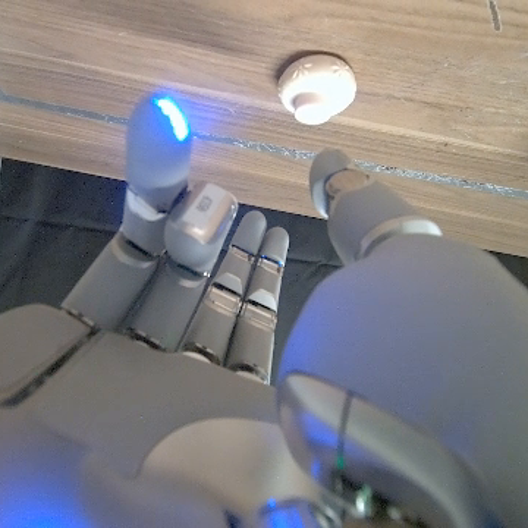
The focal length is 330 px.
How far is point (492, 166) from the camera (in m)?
0.30
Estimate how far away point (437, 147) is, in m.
0.28
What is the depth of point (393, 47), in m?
0.19
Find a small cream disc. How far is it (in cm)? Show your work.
Pixel: (317, 87)
Endpoints: (294, 62), (340, 112)
Apparent span = sqrt((340 - 294)^2 + (112 - 62)^2) = 68 px
True span ≈ 4.3 cm
Distance = focal length * true span / apparent span = 330 * 4.3 / 68 = 20.9 cm
